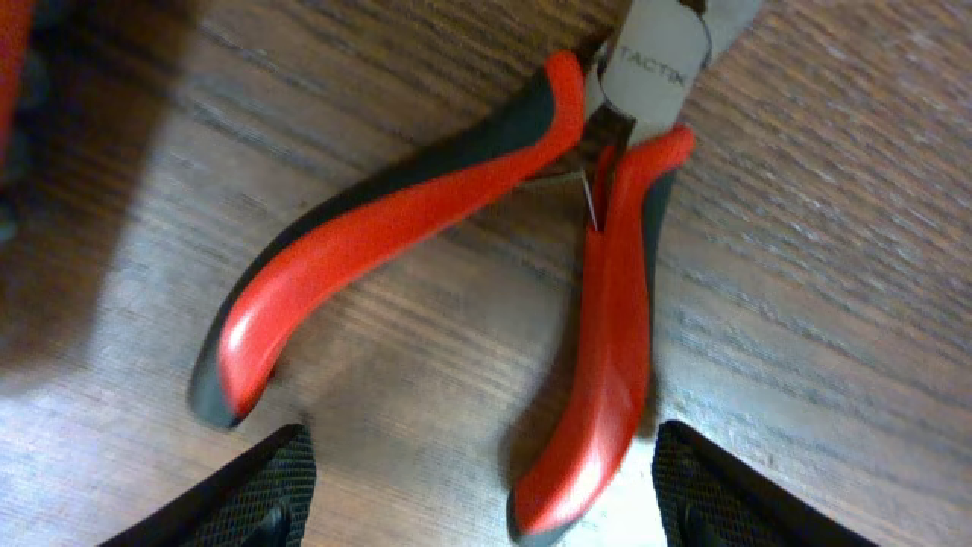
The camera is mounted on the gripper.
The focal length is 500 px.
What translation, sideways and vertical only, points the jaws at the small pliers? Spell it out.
Left one centimetre and up five centimetres.

